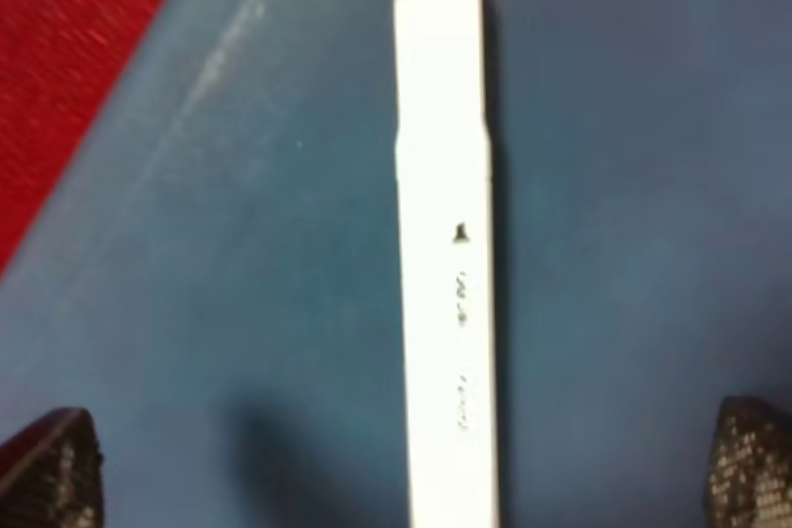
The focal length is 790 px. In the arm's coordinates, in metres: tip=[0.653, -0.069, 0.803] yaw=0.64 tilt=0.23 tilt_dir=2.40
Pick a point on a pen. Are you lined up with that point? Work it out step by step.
Pen: pixel (445, 273)
Going straight down, the gripper lands at: (401, 415)
Offset right in the picture ≈ 0.007 m
Offset up in the picture ≈ 0.027 m
Picture right, in the arm's axes = (cos(yaw), sin(yaw)) = (cos(0.64), sin(0.64)) = (0.802, 0.597)
Picture up, in the arm's axes = (-sin(yaw), cos(yaw)) = (-0.597, 0.802)
Move = offset right × picture right + offset up × picture up = 0.007 × (0.802, 0.597) + 0.027 × (-0.597, 0.802) = (-0.011, 0.026) m
New position = tip + move = (0.653, -0.069) + (-0.011, 0.026) = (0.642, -0.043) m
Length of the move = √((-0.011)² + 0.026²) = 0.028 m
Lined up (within 0.02 m)? 0.028 ≥ 0.02, so no
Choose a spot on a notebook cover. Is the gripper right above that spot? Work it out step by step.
Notebook cover: pixel (244, 284)
Going straight down, the gripper lands at: (401, 415)
Offset right in the picture ≈ -0.030 m
Offset up in the picture ≈ 0.021 m
Picture right, in the arm's axes = (cos(yaw), sin(yaw)) = (cos(0.64), sin(0.64)) = (0.802, 0.597)
Picture up, in the arm's axes = (-sin(yaw), cos(yaw)) = (-0.597, 0.802)
Move = offset right × picture right + offset up × picture up = -0.030 × (0.802, 0.597) + 0.021 × (-0.597, 0.802) = (-0.037, -0.001) m
New position = tip + move = (0.653, -0.069) + (-0.037, -0.001) = (0.616, -0.070) m
Length of the move = √((-0.037)² + (-0.001)²) = 0.037 m
Lined up (within 0.02 m)? 0.037 ≥ 0.02, so no
